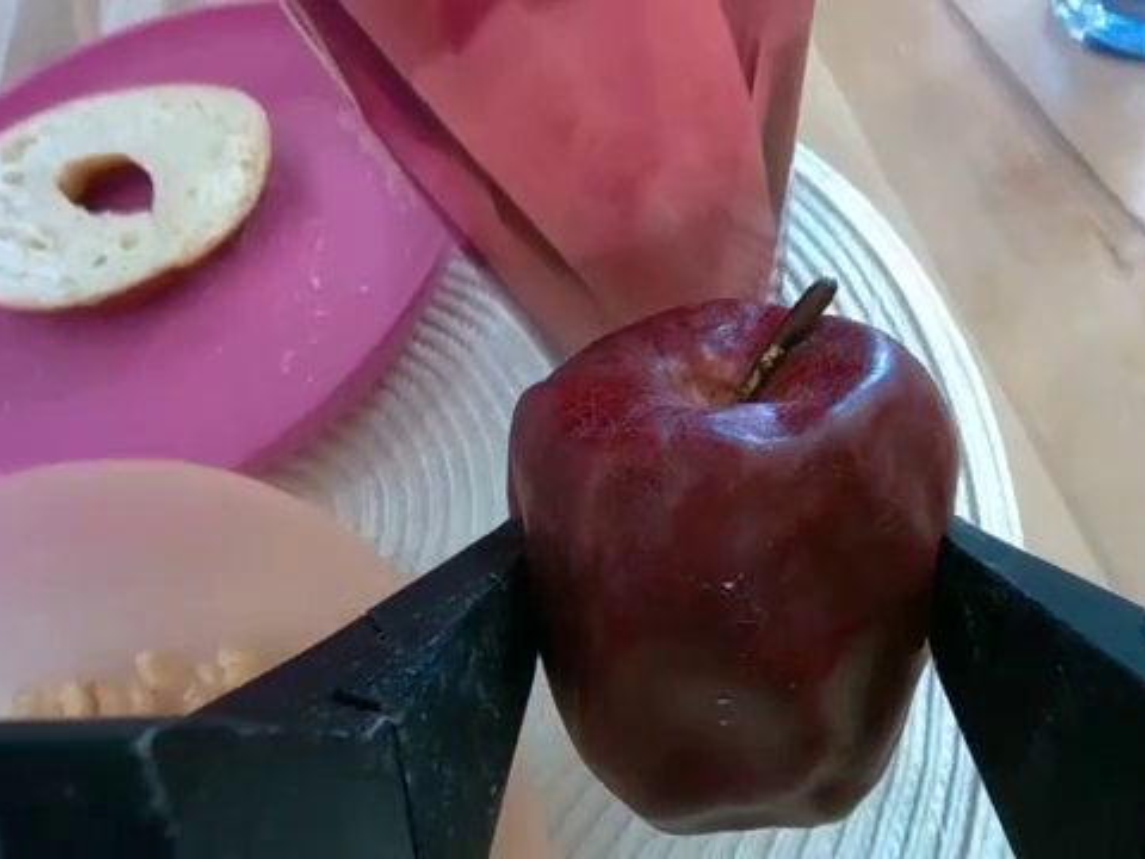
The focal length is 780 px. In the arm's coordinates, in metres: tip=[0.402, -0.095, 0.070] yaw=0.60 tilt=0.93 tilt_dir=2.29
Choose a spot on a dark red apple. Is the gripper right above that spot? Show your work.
Dark red apple: pixel (731, 561)
Going straight down, the gripper lands at: (752, 560)
Error right in the picture ≈ -0.002 m
Error up in the picture ≈ -0.011 m
Picture right, in the arm's axes = (cos(yaw), sin(yaw)) = (cos(0.60), sin(0.60)) = (0.825, 0.565)
Picture up, in the arm's axes = (-sin(yaw), cos(yaw)) = (-0.565, 0.825)
Move = error right · picture right + error up · picture up = -0.002 · (0.825, 0.565) + (-0.011) · (-0.565, 0.825) = (0.005, -0.010) m
Goal = tip + move = (0.402, -0.095) + (0.005, -0.010) = (0.407, -0.105) m
Distance to move = √(0.005² + (-0.010)²) = 0.011 m
Lined up (within 0.02 m)? 0.011 < 0.02, so yes
